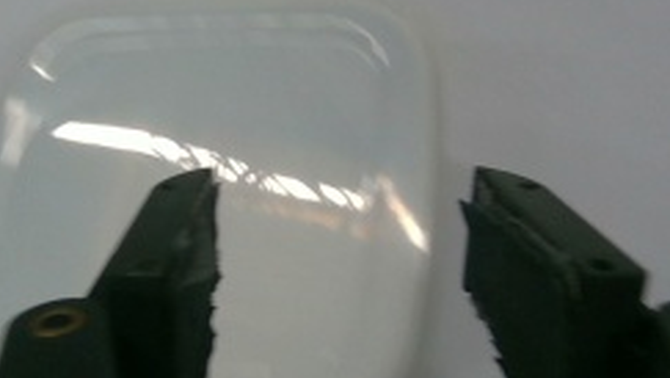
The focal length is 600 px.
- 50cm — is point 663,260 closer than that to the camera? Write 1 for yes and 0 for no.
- 1
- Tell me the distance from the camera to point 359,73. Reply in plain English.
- About 23.2cm from the camera.
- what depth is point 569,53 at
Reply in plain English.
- Depth: 22.0cm.
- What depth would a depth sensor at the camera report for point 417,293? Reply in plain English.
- Somewhere near 19.8cm.
